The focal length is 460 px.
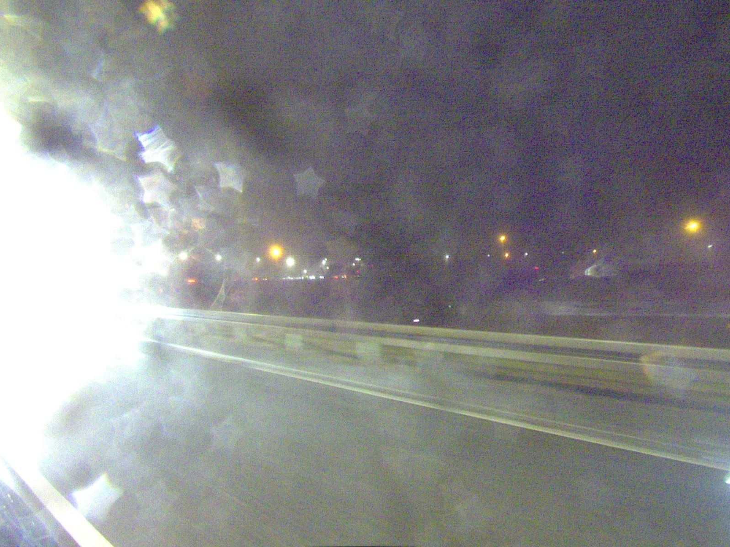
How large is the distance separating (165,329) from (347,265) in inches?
382

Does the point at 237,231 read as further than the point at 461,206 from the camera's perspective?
No

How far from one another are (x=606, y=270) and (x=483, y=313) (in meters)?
3.99

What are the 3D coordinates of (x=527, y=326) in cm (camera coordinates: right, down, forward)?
(331, 105, 931)

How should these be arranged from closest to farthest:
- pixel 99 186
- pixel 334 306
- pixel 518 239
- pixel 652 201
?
1. pixel 652 201
2. pixel 518 239
3. pixel 334 306
4. pixel 99 186

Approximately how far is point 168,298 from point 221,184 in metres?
14.2

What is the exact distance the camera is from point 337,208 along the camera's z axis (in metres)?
21.8

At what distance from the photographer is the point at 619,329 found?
27.0 feet

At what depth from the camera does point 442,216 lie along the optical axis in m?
14.2

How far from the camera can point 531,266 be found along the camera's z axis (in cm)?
1105

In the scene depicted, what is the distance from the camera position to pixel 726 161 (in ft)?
32.6

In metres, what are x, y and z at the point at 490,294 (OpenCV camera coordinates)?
(2.92, 0.49, 10.63)

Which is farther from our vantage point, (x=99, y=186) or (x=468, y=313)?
(x=99, y=186)

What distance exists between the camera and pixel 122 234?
775 inches

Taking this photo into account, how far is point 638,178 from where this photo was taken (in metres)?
11.7

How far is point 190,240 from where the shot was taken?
21963mm

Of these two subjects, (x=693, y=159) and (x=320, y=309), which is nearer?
(x=693, y=159)

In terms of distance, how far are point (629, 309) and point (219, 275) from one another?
52.8ft

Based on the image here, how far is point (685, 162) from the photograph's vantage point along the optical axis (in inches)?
407

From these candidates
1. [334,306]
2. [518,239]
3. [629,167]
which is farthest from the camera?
[334,306]

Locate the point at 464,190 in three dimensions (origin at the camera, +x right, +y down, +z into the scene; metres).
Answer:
(3.01, -2.44, 13.80)

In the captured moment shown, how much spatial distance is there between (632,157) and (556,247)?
100.0 inches

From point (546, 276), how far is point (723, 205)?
13.1 ft
